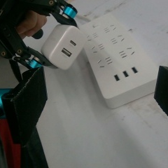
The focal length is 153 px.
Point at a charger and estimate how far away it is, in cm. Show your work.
Location: (63, 47)
Opposite edges: (51, 63), (75, 27)
Apparent span = sqrt((75 - 51)^2 + (63 - 27)^2) = 43 px
Actual span: about 4.7 cm
Depth = focal length * actual span / apparent span = 153 * 4.7 / 43 = 16.7 cm
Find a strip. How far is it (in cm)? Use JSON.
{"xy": [119, 52], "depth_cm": 25.5}
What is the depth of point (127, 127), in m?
0.205
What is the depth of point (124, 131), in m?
0.203
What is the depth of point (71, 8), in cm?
18.3
